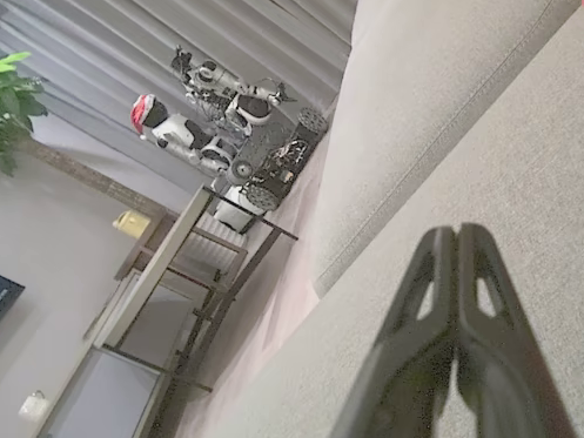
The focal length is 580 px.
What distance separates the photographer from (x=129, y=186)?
423.9 centimetres

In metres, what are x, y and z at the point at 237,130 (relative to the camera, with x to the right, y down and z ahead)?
(-0.323, -0.561, 3.874)

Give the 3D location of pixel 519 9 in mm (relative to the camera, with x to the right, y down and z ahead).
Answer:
(254, -240, 614)

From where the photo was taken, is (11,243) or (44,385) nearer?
(44,385)

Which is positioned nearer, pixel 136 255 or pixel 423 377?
pixel 423 377

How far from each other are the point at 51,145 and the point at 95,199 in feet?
1.598

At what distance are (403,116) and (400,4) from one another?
60.0 centimetres

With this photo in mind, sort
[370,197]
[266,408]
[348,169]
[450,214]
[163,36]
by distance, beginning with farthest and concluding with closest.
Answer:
[163,36], [348,169], [370,197], [266,408], [450,214]

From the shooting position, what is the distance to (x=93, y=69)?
4283 millimetres

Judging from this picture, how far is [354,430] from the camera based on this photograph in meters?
0.067

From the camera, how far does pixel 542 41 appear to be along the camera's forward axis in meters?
0.584

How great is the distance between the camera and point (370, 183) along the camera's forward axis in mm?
754

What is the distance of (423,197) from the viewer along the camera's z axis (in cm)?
47.3

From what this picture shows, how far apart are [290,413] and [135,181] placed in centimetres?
406.3

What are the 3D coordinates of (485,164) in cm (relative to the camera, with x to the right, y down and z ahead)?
(13.2, -3.7, 38.2)

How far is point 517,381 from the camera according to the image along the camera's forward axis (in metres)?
0.066

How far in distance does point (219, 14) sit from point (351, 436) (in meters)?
4.132

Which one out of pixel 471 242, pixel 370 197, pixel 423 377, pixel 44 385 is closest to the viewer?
pixel 423 377

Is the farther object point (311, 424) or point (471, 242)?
point (311, 424)

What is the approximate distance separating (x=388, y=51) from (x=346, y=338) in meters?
0.724

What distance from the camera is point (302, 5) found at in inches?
150.66

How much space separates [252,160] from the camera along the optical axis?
12.313 ft

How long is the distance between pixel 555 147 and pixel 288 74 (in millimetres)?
3877
